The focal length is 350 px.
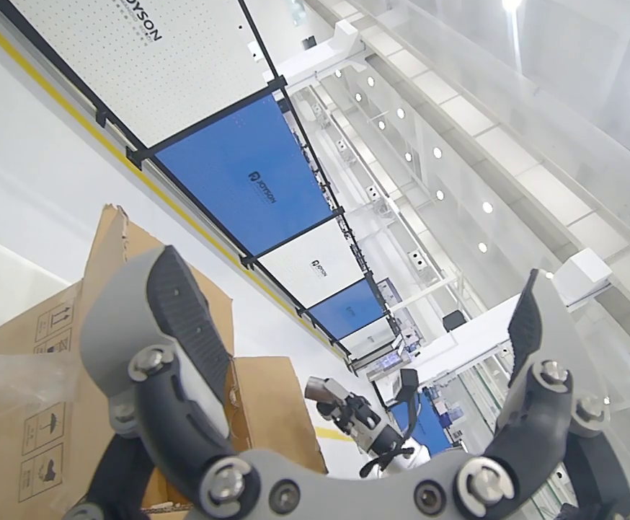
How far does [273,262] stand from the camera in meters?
3.959

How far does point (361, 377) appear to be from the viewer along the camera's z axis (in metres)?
6.563

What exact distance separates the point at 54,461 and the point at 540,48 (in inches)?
241.57

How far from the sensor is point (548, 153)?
5.101m

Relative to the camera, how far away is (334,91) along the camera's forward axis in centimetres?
811.0

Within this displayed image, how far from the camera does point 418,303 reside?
707.1cm

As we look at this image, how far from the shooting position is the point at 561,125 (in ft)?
15.208

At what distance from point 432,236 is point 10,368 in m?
7.631

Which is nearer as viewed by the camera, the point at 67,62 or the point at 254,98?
the point at 67,62

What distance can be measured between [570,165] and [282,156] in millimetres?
4677

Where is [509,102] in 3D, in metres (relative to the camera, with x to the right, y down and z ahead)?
(3.207, -2.637, 5.288)

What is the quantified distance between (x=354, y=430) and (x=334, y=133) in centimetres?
787.6

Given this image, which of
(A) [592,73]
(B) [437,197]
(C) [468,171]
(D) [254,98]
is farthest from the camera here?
(B) [437,197]

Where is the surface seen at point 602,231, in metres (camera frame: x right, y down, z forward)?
(4.062, -0.407, 4.363)

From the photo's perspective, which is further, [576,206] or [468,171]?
[468,171]

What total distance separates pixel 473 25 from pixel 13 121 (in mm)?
6122

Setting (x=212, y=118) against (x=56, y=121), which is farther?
(x=212, y=118)

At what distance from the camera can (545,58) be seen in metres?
4.357

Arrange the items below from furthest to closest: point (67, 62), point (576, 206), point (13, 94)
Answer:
point (576, 206), point (67, 62), point (13, 94)

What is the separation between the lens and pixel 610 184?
4.394 metres

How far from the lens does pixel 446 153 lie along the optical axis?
6577 mm

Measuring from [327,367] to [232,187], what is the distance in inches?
119.57

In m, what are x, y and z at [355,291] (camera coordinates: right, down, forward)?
(0.566, 0.433, 4.811)
